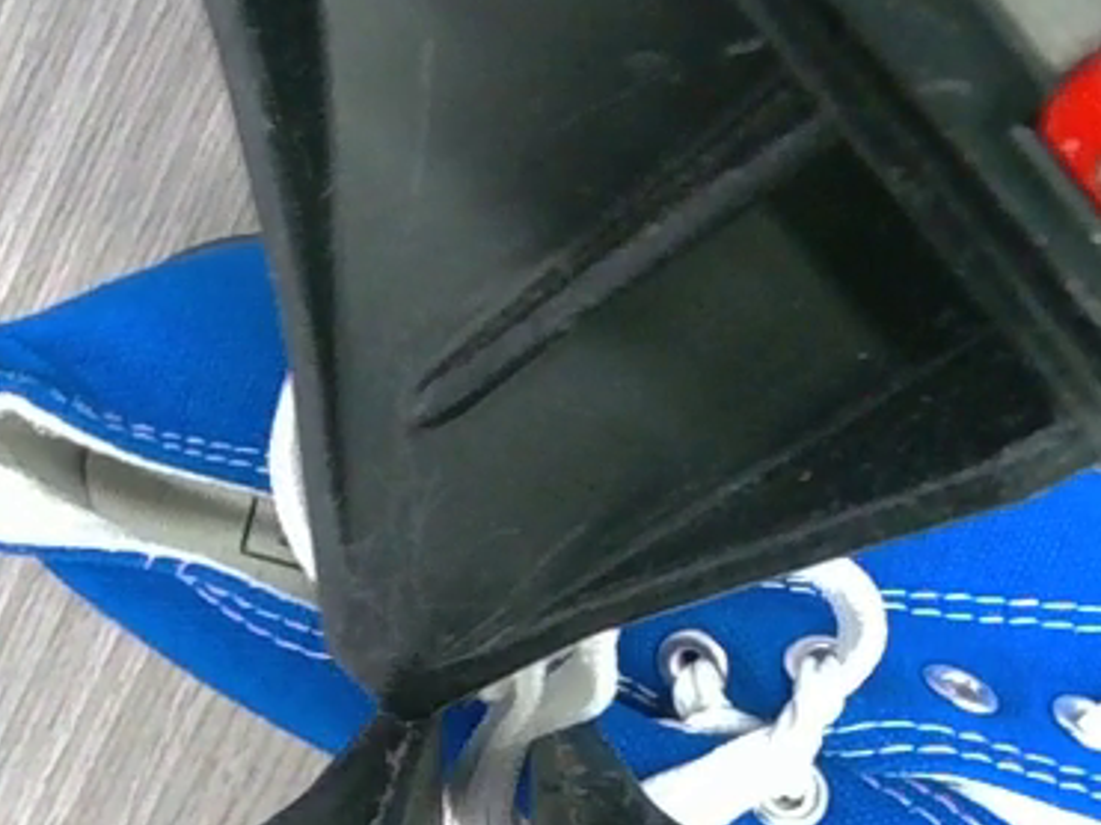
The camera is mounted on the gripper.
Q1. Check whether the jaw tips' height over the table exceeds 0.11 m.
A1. No.

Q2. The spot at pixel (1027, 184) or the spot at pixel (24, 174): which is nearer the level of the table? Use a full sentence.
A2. Of the spot at pixel (1027, 184) and the spot at pixel (24, 174), the spot at pixel (24, 174) is lower.

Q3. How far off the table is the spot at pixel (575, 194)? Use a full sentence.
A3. The spot at pixel (575, 194) is 0.116 m above the table.

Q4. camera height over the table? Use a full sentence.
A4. The camera is 0.205 m above the table.

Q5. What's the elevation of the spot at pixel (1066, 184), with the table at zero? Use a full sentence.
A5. Relative to the table, the height of the spot at pixel (1066, 184) is 0.143 m.

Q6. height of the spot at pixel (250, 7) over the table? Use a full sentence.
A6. The spot at pixel (250, 7) is 0.126 m above the table.

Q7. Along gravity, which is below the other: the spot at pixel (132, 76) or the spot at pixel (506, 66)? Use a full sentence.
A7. The one that's lower is the spot at pixel (132, 76).

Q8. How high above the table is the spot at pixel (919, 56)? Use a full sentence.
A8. Relative to the table, the height of the spot at pixel (919, 56) is 0.145 m.

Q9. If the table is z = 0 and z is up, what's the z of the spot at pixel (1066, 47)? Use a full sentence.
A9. Relative to the table, the height of the spot at pixel (1066, 47) is 0.145 m.

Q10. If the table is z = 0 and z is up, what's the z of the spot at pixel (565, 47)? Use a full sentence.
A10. The spot at pixel (565, 47) is 0.122 m above the table.

